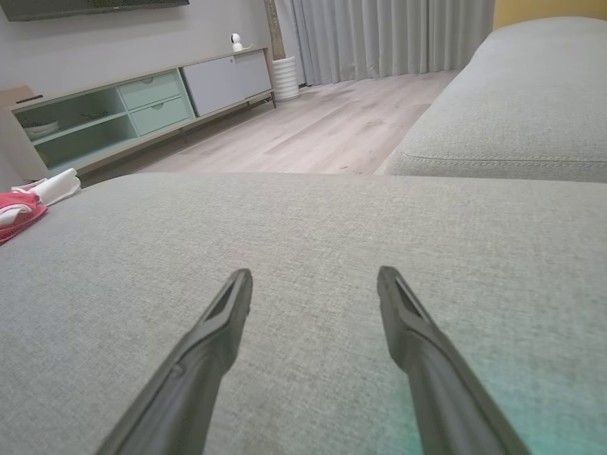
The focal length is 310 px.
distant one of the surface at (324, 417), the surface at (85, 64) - the surface at (85, 64)
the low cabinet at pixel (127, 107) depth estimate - 1.870 m
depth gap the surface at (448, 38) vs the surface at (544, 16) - 1.040 m
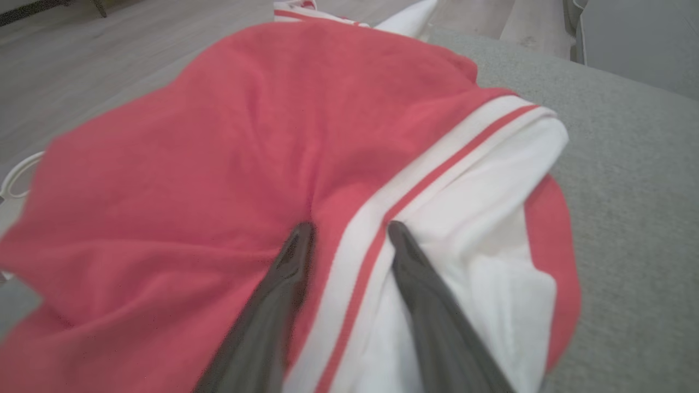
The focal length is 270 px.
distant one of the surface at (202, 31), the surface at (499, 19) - the surface at (499, 19)
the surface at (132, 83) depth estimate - 0.766 m
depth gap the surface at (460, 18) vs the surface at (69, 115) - 0.443 m
